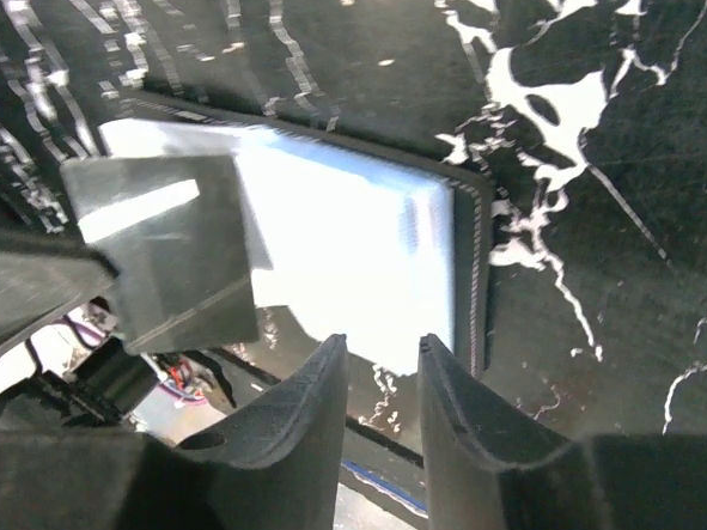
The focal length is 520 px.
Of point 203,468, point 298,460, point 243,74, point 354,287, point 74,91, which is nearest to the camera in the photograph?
point 203,468

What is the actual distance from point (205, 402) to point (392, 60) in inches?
18.57

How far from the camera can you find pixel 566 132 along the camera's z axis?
119mm

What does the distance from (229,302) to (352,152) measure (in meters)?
0.082

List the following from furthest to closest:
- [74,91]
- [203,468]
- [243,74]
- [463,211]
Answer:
[74,91], [243,74], [463,211], [203,468]

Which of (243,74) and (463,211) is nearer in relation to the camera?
(463,211)

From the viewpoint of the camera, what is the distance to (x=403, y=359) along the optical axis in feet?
0.685

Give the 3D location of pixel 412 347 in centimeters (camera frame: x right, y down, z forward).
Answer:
(2.3, 3.2, 20.0)

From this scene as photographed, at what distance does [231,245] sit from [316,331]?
6.1 cm

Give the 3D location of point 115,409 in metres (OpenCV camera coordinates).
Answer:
(-0.200, 0.123, 0.447)

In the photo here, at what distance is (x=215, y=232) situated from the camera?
18.9 cm

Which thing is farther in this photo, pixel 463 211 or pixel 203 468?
pixel 463 211

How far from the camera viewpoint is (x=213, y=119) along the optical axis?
193mm

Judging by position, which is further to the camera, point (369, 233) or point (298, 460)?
point (369, 233)

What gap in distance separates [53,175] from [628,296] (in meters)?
0.337

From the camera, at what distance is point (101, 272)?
0.188m

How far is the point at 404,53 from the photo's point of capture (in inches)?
5.17

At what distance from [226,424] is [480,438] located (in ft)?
0.132

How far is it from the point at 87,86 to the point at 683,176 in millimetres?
233

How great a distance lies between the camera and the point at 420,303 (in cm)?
18.1

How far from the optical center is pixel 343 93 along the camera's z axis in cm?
15.2

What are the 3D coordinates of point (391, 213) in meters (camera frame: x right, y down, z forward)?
(0.012, -0.015, 0.156)

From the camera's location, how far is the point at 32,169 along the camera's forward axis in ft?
1.154
